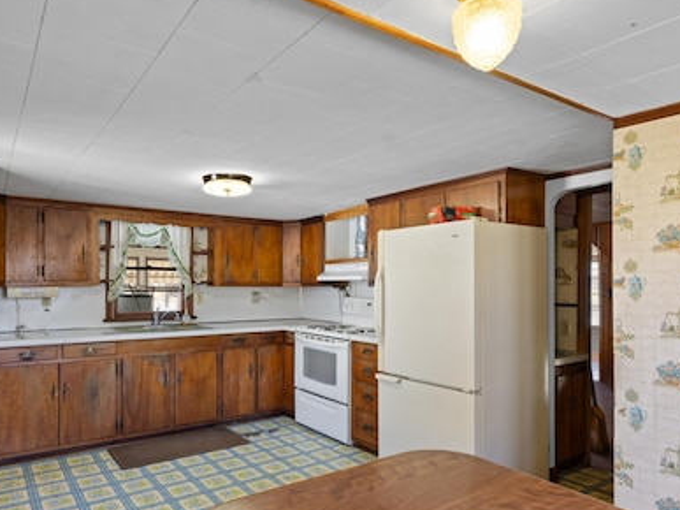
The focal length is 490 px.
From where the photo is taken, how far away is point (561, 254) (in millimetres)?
3719

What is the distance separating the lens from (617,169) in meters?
2.30

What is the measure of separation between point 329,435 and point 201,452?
1.11 metres

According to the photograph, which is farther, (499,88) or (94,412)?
(94,412)

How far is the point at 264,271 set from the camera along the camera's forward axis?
5.36 m

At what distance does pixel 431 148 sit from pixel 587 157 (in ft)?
3.23

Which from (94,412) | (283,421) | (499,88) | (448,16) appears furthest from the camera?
(283,421)

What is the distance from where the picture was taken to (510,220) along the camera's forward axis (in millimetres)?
3302

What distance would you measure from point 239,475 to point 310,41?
2883 mm

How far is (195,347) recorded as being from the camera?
4.34 m

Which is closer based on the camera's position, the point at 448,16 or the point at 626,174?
the point at 448,16

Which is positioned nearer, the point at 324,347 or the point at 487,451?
the point at 487,451

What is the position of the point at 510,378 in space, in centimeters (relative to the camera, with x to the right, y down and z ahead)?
(102, 76, 301)

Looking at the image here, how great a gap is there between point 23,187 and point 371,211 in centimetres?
278

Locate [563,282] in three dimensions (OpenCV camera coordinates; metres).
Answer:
(1.59, 0.21, 3.68)

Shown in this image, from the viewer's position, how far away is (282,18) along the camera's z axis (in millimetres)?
1421

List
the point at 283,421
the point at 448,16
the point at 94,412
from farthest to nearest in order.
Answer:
the point at 283,421 → the point at 94,412 → the point at 448,16

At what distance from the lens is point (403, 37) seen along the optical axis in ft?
4.83

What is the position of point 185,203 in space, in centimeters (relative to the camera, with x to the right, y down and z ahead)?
(-142, -46, 436)

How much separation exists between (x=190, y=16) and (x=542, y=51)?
1.06 m

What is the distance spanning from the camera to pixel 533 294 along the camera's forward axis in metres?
3.22

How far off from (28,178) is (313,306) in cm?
329

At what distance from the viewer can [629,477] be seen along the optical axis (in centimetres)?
218
